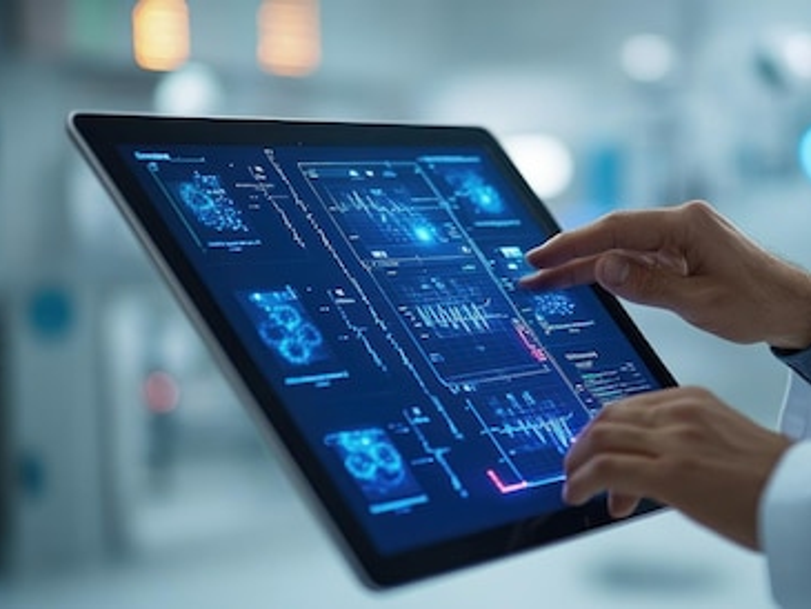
Tell me the actual length of the tablet.
Options: 36.1 centimetres | 67.2 centimetres | 19.4 centimetres

36.1 centimetres

Camera-to-tablet range?
Options: 97.6 centimetres | 160.2 centimetres

97.6 centimetres

